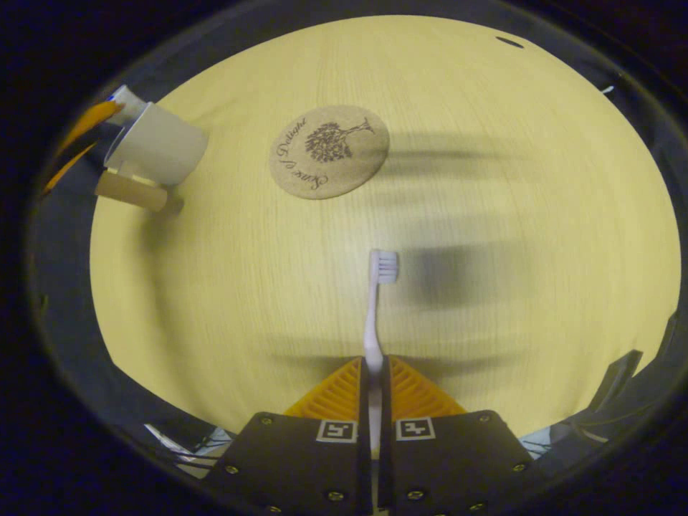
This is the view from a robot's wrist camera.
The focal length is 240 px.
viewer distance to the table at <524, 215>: 13.5 cm.
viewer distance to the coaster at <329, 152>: 17.3 cm.
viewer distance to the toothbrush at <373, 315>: 15.4 cm.
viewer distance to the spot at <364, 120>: 16.9 cm.
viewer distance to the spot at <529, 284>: 13.2 cm.
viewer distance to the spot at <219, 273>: 19.6 cm.
